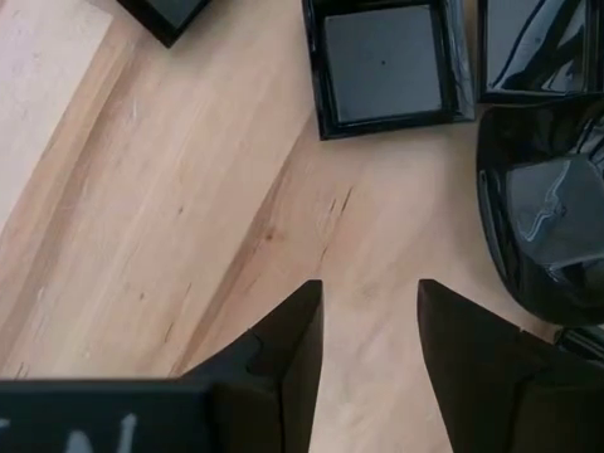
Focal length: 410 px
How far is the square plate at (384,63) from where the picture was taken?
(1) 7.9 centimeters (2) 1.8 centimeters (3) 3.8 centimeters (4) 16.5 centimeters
(4) 16.5 centimeters
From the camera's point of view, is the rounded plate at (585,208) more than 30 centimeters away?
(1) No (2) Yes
(1) No
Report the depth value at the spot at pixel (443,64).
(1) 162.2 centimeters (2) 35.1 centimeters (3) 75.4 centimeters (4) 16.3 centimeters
(4) 16.3 centimeters
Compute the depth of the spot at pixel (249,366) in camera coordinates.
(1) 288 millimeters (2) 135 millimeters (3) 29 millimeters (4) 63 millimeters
(4) 63 millimeters
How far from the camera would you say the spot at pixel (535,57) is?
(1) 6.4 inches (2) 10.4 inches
(1) 6.4 inches
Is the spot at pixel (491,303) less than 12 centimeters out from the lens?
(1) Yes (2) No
(2) No
